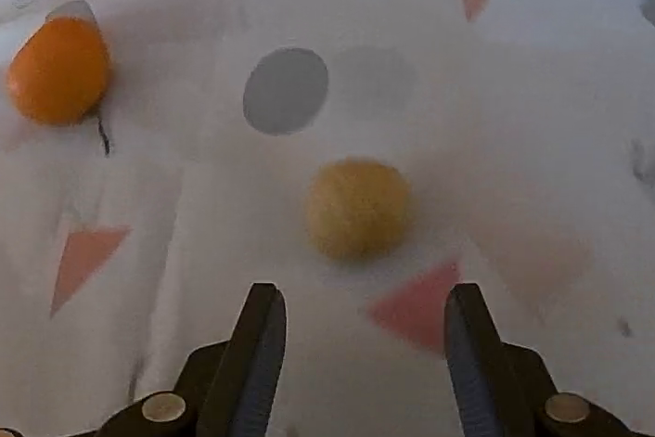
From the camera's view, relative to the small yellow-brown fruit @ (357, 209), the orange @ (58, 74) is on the left.
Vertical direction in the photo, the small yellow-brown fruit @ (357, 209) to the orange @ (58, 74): up.
